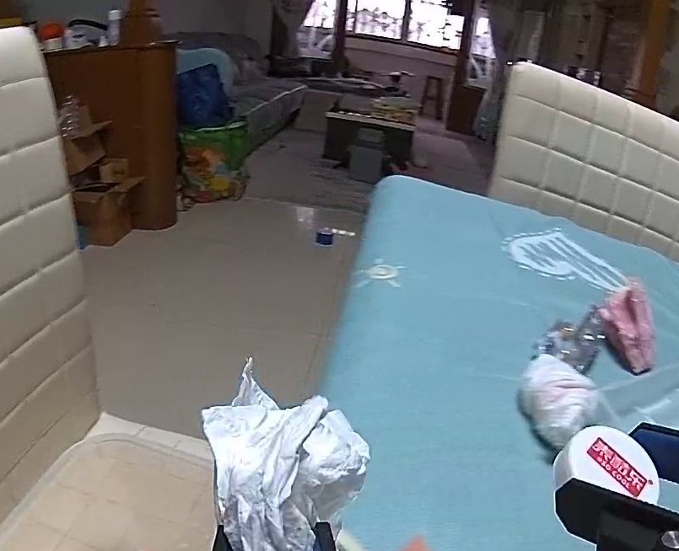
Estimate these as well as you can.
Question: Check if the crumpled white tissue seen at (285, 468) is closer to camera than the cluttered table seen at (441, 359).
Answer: yes

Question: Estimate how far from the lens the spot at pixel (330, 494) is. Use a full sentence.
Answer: The picture puts the spot at pixel (330, 494) at a depth of 0.11 m.

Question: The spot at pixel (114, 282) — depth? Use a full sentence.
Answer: The spot at pixel (114, 282) sits 1.82 m from the camera.

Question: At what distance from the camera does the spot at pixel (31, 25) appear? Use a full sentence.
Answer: Measured from the camera, the spot at pixel (31, 25) is 1.99 m away.

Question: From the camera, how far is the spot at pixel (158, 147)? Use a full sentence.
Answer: The depth of the spot at pixel (158, 147) is 2.14 m.

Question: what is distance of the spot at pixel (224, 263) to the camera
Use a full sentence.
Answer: In this image, the depth of the spot at pixel (224, 263) is roughly 2.04 m.

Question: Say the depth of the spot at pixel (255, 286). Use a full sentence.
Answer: Measured from the camera, the spot at pixel (255, 286) is 1.90 m away.

